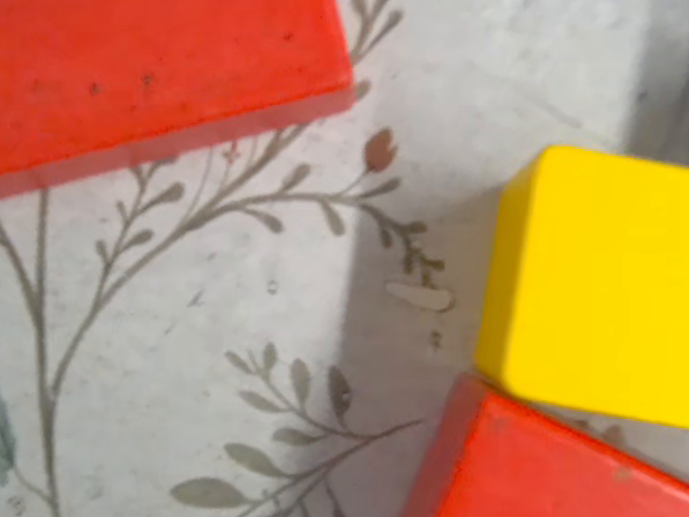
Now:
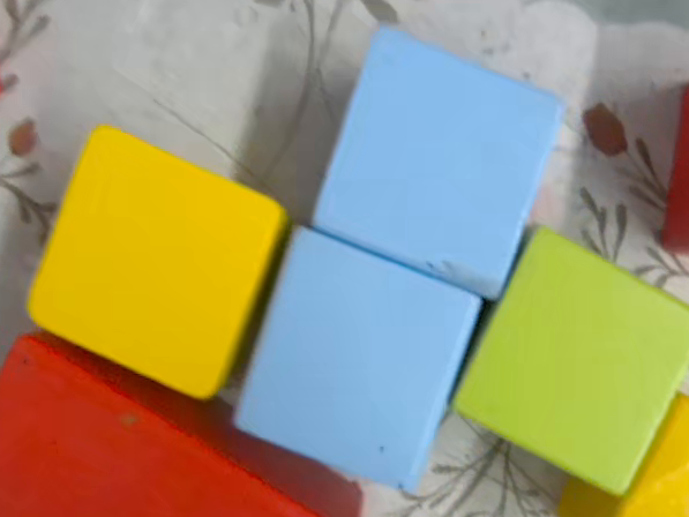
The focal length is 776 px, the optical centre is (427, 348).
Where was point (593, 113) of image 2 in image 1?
out of view
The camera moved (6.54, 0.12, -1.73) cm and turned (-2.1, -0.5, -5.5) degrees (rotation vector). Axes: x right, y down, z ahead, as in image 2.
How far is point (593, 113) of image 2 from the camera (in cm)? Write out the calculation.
Match in image 1: out of view, so can't triangulate
Estimated depth ≈ 13.5 cm
